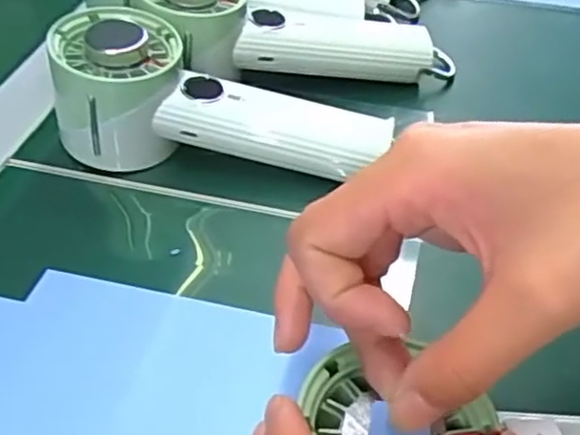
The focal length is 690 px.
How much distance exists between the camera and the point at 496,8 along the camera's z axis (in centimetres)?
49.6

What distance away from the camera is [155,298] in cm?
31.7

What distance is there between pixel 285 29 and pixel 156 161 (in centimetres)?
10.8

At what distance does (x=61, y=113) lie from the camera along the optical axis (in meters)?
0.399

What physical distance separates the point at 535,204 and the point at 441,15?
344mm

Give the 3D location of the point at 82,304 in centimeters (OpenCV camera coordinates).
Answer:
(-9.3, 3.9, 31.7)

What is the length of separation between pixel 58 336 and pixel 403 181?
190 millimetres

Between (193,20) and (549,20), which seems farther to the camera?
(549,20)

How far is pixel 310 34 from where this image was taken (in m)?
0.402

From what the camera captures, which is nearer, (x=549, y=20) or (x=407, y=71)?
(x=407, y=71)

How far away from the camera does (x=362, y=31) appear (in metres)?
0.413

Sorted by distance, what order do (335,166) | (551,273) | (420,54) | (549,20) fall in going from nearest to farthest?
(551,273) < (335,166) < (420,54) < (549,20)

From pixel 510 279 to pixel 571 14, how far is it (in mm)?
382

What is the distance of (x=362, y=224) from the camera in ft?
0.616

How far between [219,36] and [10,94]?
0.130 meters

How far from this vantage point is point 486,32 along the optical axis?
47.0 cm

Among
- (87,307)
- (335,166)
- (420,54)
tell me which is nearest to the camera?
(87,307)

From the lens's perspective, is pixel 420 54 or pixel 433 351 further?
pixel 420 54

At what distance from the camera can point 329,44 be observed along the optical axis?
0.401 metres

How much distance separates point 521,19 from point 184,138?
273mm

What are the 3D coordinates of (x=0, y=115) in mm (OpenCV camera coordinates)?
(-163, -57, 405)

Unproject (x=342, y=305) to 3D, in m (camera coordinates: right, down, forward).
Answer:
(0.015, 0.025, 0.192)

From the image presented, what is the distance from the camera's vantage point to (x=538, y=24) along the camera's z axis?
0.483 metres
